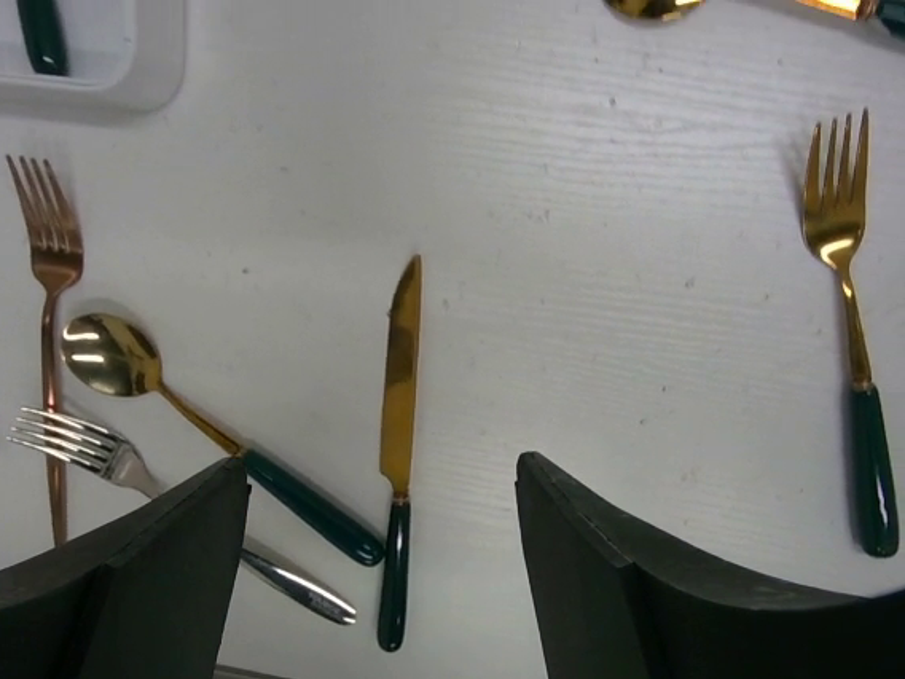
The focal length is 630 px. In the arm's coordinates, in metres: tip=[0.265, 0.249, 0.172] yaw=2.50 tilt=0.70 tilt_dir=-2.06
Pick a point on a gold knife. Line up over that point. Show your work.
Gold knife: pixel (400, 367)
Where the gripper would land: (433, 371)
Gap right in the picture ≈ -0.015 m
Gap up in the picture ≈ 0.003 m
Picture right, in the arm's axes = (cos(yaw), sin(yaw)) = (cos(2.50), sin(2.50)) = (-0.801, 0.598)
Picture up, in the arm's axes = (-sin(yaw), cos(yaw)) = (-0.598, -0.801)
Move = gap right × picture right + gap up × picture up = -0.015 × (-0.801, 0.598) + 0.003 × (-0.598, -0.801) = (0.010, -0.011) m
Goal = tip + move = (0.265, 0.249) + (0.010, -0.011) = (0.275, 0.238) m
Length of the move = √(0.010² + (-0.011)²) = 0.015 m
Lined up already (within 0.02 m)? 0.015 < 0.02, so yes
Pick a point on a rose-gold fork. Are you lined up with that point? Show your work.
Rose-gold fork: pixel (47, 271)
Where the gripper would land: (433, 371)
Gap right in the picture ≈ -0.184 m
Gap up in the picture ≈ 0.050 m
Picture right, in the arm's axes = (cos(yaw), sin(yaw)) = (cos(2.50), sin(2.50)) = (-0.801, 0.598)
Picture up, in the arm's axes = (-sin(yaw), cos(yaw)) = (-0.598, -0.801)
Move = gap right × picture right + gap up × picture up = -0.184 × (-0.801, 0.598) + 0.050 × (-0.598, -0.801) = (0.117, -0.150) m
Goal = tip + move = (0.265, 0.249) + (0.117, -0.150) = (0.382, 0.099) m
Length of the move = √(0.117² + (-0.150)²) = 0.190 m
Lined up (within 0.02 m)? 0.190 ≥ 0.02, so no
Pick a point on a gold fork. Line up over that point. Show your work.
Gold fork: pixel (845, 239)
Where the gripper would land: (433, 371)
Gap right in the picture ≈ 0.171 m
Gap up in the picture ≈ 0.057 m
Picture right, in the arm's axes = (cos(yaw), sin(yaw)) = (cos(2.50), sin(2.50)) = (-0.801, 0.598)
Picture up, in the arm's axes = (-sin(yaw), cos(yaw)) = (-0.598, -0.801)
Move = gap right × picture right + gap up × picture up = 0.171 × (-0.801, 0.598) + 0.057 × (-0.598, -0.801) = (-0.171, 0.057) m
Goal = tip + move = (0.265, 0.249) + (-0.171, 0.057) = (0.094, 0.306) m
Length of the move = √((-0.171)² + 0.057²) = 0.180 m
Lined up already (within 0.02 m)? 0.180 ≥ 0.02, so no
